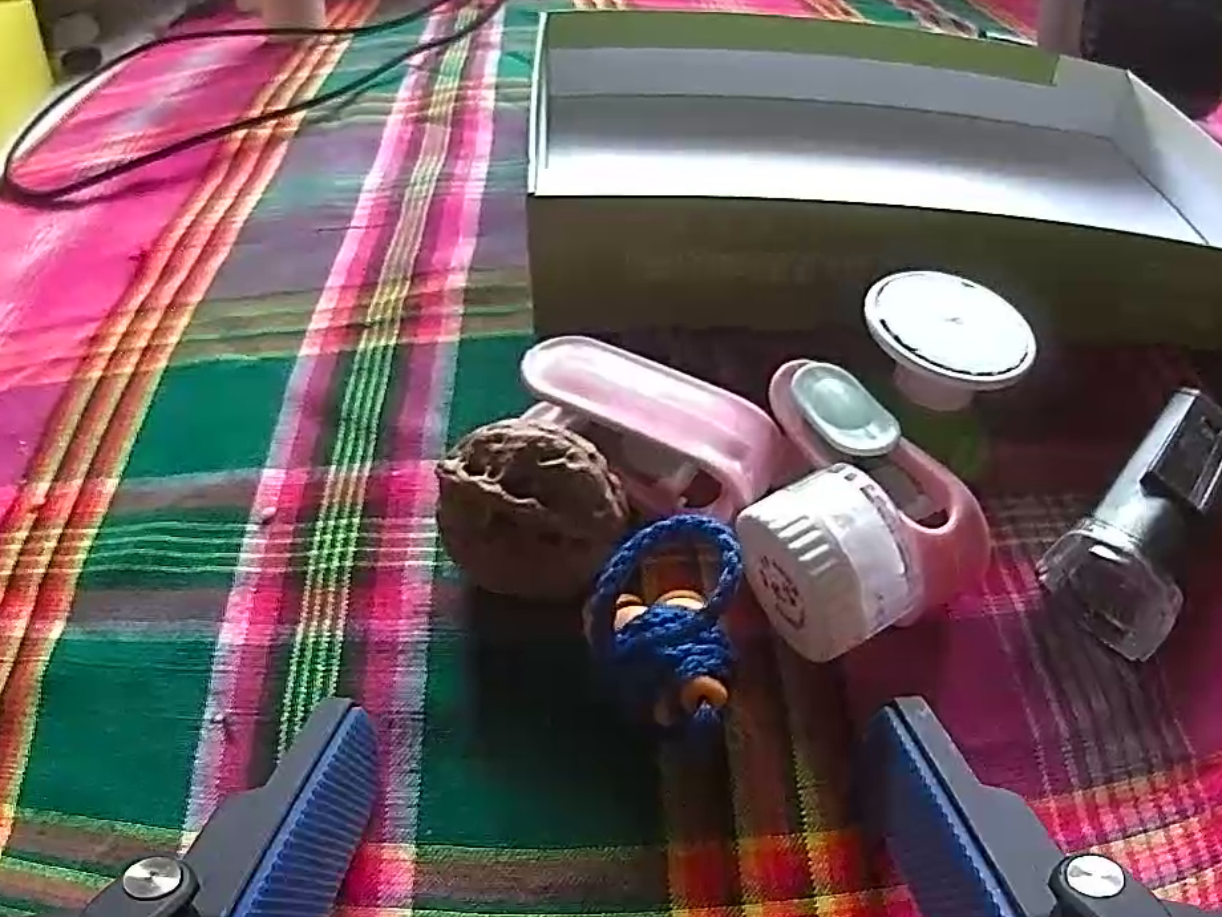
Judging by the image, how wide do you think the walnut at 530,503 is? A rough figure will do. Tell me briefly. 0.03 metres, roughly.
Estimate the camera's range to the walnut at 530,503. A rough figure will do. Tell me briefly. 0.12 metres or so.
